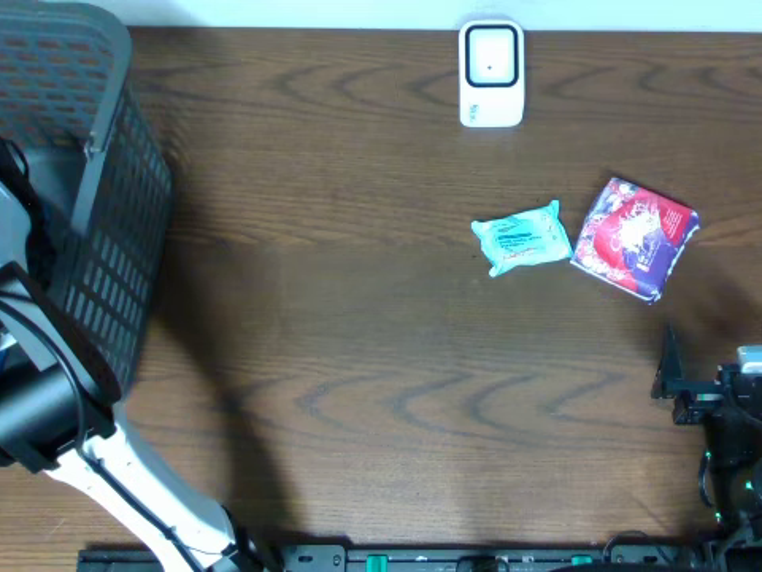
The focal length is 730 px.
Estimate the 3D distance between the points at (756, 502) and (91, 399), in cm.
53.4
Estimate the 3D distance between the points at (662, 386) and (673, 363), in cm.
2.9
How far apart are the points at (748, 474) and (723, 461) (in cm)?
7.5
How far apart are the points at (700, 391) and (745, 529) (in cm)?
13.2
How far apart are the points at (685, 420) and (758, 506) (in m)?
0.140
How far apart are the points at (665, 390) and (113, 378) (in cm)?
50.2
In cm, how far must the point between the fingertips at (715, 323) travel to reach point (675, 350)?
6.6
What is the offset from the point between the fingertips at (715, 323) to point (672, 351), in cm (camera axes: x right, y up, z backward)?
-5.6, -2.7, 3.3
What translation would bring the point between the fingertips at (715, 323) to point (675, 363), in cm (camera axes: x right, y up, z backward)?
-5.6, -3.7, 4.4
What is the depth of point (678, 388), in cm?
71.1
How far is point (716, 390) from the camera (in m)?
0.699
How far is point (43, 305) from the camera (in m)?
0.511
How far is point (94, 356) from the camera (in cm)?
55.7
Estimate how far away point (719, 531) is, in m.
0.715
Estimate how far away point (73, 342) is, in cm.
52.8
